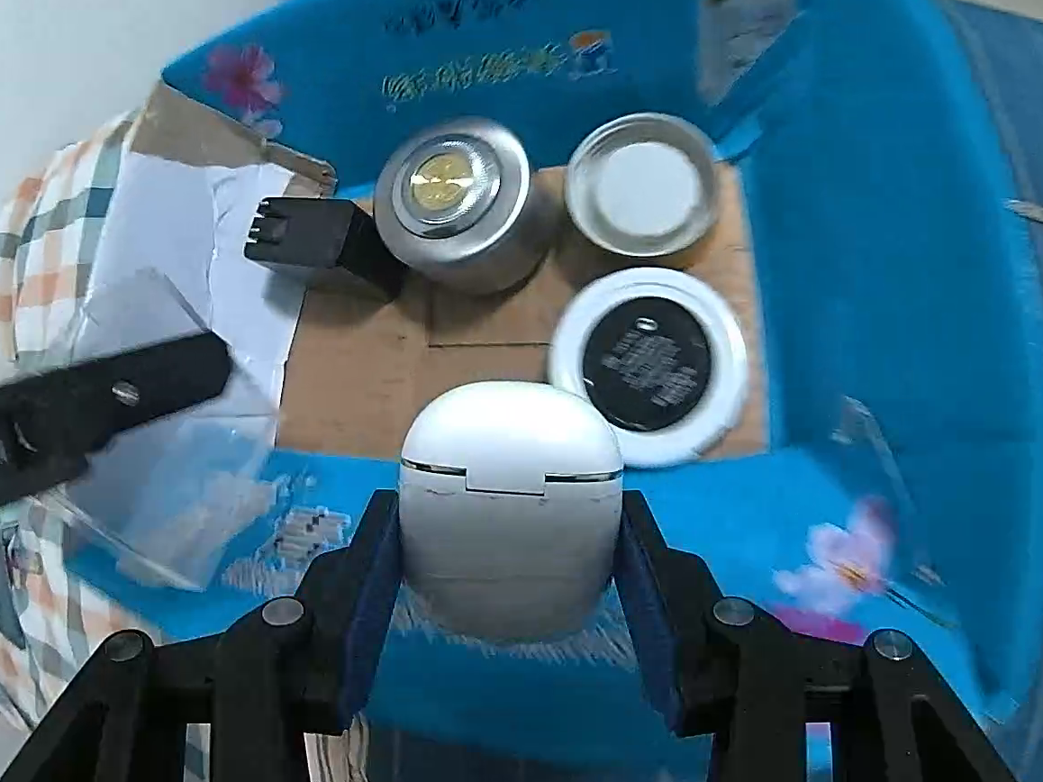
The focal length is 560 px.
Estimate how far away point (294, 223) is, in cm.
22.5
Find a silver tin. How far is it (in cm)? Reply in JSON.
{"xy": [457, 201], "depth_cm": 20.5}
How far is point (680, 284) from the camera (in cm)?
19.3
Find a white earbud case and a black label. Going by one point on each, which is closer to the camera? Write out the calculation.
White earbud case: at (510, 498), depth ≈ 9.9 cm
Black label: at (646, 358), depth ≈ 19.2 cm
Comparison: 9.9 < 19.2
Closer to the camera: white earbud case
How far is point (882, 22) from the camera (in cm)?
12.3
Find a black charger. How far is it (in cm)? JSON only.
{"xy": [306, 233], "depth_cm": 22.2}
